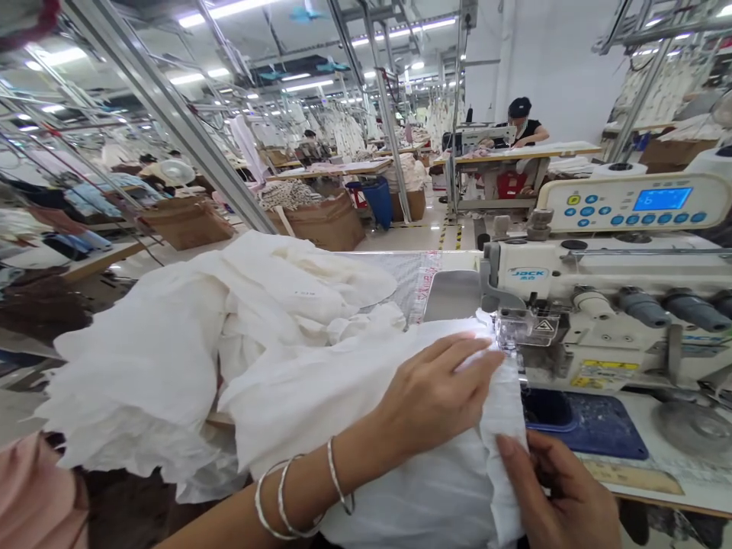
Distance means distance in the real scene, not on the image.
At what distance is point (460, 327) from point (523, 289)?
0.342 feet

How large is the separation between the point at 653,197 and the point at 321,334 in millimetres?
466

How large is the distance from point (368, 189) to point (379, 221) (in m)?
0.411

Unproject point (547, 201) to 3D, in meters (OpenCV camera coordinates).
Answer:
(0.179, -0.096, 0.204)

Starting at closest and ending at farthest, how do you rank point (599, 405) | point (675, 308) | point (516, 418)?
point (675, 308) → point (516, 418) → point (599, 405)

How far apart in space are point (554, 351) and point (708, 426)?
17.3cm

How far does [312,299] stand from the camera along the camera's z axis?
1.433 ft

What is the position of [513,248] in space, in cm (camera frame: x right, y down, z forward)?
(12.5, -2.9, 18.1)

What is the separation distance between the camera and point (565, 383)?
0.231m

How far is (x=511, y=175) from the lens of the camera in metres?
2.143

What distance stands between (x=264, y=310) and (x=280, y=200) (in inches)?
62.96

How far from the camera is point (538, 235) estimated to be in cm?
19.1

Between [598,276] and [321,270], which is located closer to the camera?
[598,276]

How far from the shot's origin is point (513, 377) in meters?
0.203

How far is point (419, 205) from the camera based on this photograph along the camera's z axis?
249.1cm

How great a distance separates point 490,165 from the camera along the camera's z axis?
5.814 feet

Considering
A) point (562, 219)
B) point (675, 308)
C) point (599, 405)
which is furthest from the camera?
point (599, 405)

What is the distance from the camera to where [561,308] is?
191mm

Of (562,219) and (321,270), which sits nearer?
(562,219)

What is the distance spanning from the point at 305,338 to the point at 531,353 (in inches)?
13.08

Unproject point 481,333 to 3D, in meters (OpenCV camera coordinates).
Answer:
(0.125, 0.085, 0.240)

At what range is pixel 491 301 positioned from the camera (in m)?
0.207
